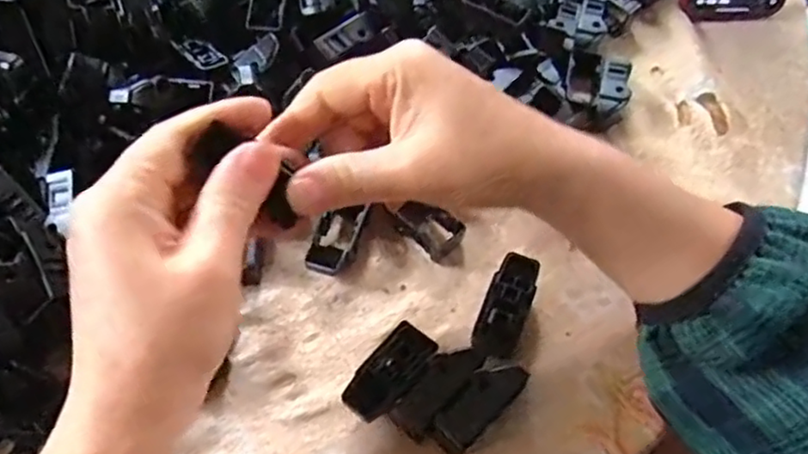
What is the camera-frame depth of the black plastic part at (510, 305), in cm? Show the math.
Edges: (524, 256), (488, 356)
True size across the view ≈ 5.3 cm
Size in the image = √((524 - 488)² + (356 - 256)²) = 106 px
Focal length ≈ 660 px
Distance from the camera = focal length · true size / size in the image = 660 · 5.3 / 106 = 33.0 cm
